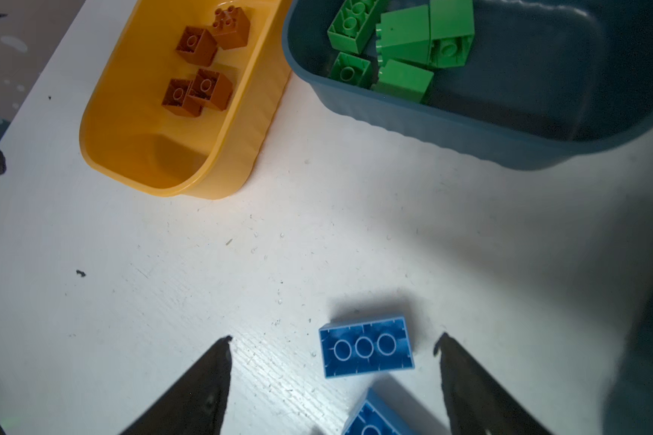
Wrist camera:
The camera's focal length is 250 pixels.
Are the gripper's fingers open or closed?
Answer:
Open
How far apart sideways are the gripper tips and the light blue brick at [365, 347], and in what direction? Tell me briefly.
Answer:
My estimate is 2.3 centimeters to the right.
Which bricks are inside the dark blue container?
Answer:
The green bricks
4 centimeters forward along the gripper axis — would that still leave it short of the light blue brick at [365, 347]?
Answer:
yes
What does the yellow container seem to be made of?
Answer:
It seems to be made of smooth plastic.
